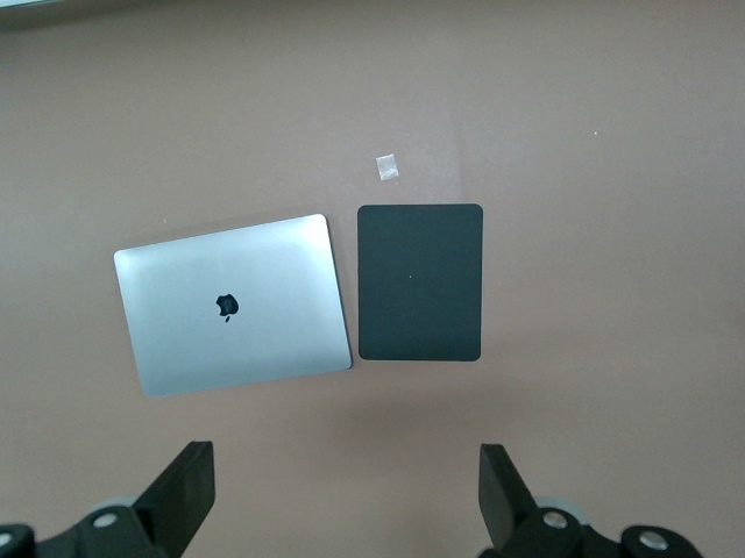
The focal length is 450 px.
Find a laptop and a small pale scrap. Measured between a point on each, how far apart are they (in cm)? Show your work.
Laptop: at (236, 307), depth: about 60.8 cm
Small pale scrap: at (387, 163), depth: about 58.5 cm
Gap in the image plane: about 27.6 cm
Depth gap = 60.8 - 58.5 = 2.3 cm
Straight-line distance = sqrt(gap in the image plane^2 + depth gap^2) = sqrt(27.6^2 + 2.3^2) = 27.7 cm
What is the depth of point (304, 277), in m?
0.60
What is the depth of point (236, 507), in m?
0.65
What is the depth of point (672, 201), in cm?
55.9
